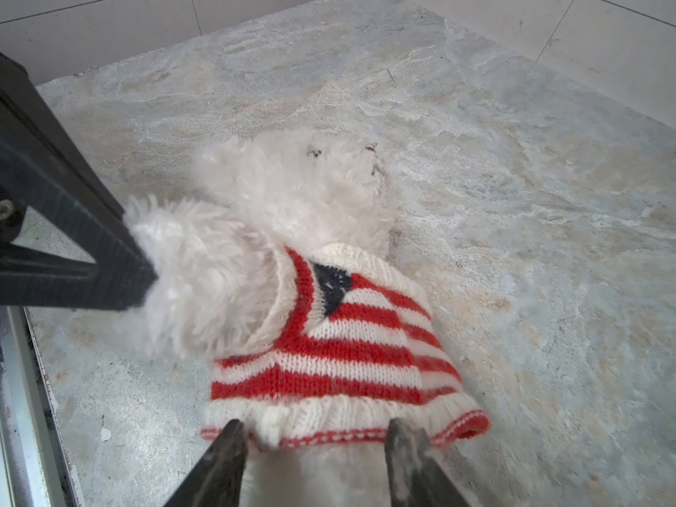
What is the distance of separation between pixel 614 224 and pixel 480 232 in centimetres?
14.1

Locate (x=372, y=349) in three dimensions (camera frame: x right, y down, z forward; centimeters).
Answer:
(1.3, 3.5, 11.0)

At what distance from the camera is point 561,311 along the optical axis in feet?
0.852

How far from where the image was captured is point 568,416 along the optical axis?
0.214 metres

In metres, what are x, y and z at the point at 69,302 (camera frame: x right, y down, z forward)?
(-0.076, 0.013, 0.072)

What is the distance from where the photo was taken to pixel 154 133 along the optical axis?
0.334 metres

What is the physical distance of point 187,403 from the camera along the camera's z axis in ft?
0.613

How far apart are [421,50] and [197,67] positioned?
1.142 ft

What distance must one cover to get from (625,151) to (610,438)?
331 mm

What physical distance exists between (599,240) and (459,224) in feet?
0.440

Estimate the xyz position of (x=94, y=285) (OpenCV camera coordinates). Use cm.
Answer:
(-6.9, 0.8, 7.3)

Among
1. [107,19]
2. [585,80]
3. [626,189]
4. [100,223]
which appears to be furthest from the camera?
[585,80]

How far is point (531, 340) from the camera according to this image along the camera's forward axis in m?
0.242

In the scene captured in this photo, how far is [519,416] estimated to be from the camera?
210 mm

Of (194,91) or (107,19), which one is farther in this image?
(107,19)

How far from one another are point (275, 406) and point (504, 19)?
2.206ft

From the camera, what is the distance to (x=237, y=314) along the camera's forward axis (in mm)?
83

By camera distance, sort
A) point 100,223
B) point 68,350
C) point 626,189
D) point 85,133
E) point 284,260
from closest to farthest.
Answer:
point 100,223 < point 284,260 < point 68,350 < point 85,133 < point 626,189

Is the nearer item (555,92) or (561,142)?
(561,142)

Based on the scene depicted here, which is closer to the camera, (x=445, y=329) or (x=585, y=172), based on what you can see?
(x=445, y=329)

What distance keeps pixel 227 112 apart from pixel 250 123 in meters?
0.039

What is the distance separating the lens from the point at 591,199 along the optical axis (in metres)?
0.338

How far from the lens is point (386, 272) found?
155 mm
